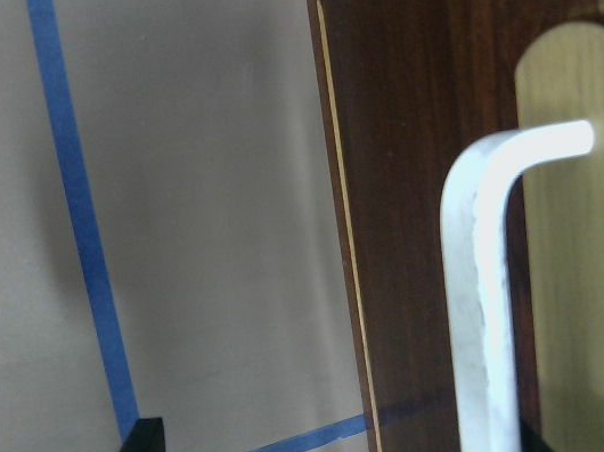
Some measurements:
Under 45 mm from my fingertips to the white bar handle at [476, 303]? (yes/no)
no
